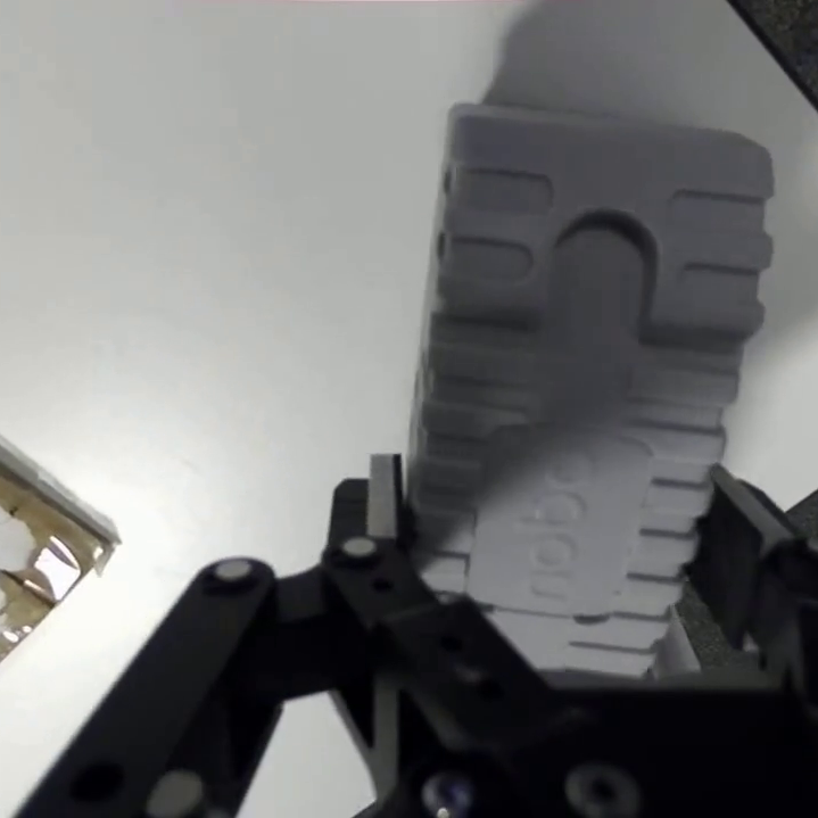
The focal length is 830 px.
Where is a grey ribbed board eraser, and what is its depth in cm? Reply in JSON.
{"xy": [601, 253], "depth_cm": 13.6}
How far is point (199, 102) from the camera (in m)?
0.171
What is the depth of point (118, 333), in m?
0.192
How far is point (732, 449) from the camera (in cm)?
19.8
